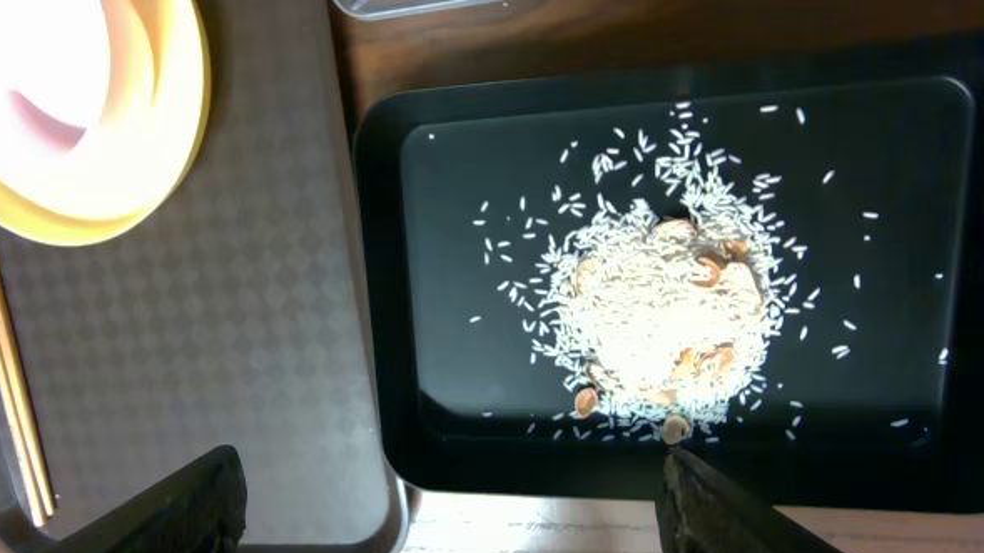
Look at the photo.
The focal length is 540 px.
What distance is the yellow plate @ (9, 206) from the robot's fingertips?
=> 34 cm
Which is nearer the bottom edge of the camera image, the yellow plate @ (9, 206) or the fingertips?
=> the fingertips
